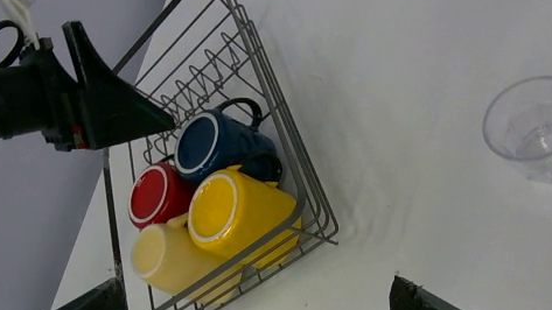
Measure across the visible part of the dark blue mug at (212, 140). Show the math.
Actual size ≈ 10.4 cm
Opposite edges: (177, 141), (269, 139)
Size in the image = √((269 - 177)² + (141 - 139)²) = 92 px
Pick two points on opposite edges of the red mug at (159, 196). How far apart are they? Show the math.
Actual size ≈ 7.6 cm
Opposite edges: (134, 223), (179, 176)
Size in the image = √((179 - 134)² + (223 - 176)²) = 65 px
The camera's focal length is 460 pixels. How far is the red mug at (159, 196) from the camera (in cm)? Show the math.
Distance from the camera = focal length × actual size / size in the image = 460 × 7.6 / 65 = 53.8 cm
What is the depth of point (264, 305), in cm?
51.0
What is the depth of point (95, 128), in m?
0.371
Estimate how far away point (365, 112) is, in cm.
49.1
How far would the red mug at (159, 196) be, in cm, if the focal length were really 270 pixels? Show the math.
Distance from the camera = focal length × actual size / size in the image = 270 × 7.6 / 65 = 31.6 cm
